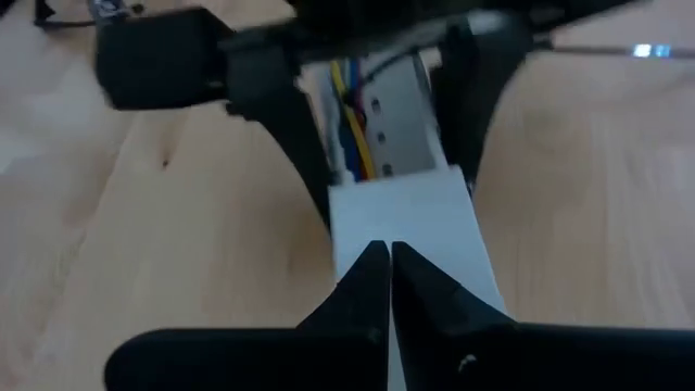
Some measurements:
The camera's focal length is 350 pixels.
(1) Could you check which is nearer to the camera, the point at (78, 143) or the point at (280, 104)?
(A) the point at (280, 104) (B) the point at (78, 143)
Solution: A
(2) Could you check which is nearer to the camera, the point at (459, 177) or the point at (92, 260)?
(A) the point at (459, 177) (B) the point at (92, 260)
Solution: A
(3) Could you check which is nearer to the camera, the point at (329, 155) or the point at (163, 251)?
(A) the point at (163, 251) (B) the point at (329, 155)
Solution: B
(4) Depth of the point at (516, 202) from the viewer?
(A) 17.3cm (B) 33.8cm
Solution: A
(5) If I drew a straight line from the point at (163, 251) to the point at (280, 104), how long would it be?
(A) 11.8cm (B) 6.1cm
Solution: A
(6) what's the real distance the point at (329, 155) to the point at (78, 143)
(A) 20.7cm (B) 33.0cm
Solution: A
